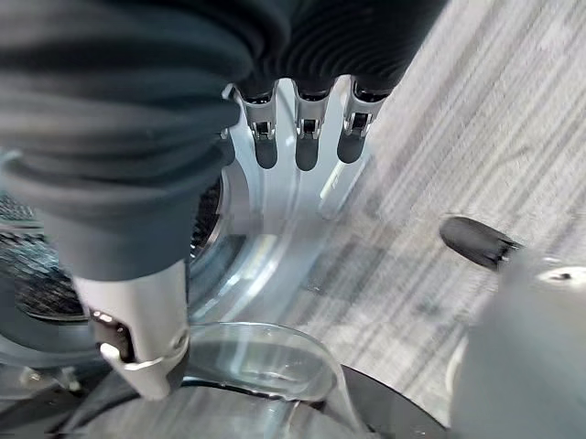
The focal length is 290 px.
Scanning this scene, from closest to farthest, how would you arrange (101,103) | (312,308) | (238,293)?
1. (101,103)
2. (238,293)
3. (312,308)

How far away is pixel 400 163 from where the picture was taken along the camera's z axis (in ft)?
1.904

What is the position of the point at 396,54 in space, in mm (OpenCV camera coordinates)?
(34, -51, 82)

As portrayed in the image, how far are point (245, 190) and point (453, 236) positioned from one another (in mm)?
380

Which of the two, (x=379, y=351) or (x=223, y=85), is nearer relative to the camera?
(x=223, y=85)

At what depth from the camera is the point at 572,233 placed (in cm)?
46.9

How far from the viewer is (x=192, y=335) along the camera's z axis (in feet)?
0.833

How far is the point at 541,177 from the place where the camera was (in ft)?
1.597

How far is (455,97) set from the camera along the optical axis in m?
0.539

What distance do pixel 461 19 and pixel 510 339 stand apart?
63.2 centimetres

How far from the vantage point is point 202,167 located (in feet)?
0.209

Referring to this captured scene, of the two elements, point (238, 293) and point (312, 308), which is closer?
point (238, 293)

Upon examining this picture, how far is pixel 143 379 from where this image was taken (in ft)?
0.273

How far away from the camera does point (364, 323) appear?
613 millimetres

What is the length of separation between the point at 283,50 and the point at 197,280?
0.410m

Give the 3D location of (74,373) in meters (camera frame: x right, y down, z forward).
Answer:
(-0.218, 0.149, 0.313)

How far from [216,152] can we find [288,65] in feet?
0.124

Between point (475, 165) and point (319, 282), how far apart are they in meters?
0.377

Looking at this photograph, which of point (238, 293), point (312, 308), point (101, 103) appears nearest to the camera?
point (101, 103)

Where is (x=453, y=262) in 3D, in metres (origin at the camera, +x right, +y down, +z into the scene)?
(0.326, 0.053, 0.540)

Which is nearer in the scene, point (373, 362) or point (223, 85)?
point (223, 85)

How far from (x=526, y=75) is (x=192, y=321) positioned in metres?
0.696

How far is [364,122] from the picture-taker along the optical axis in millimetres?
149
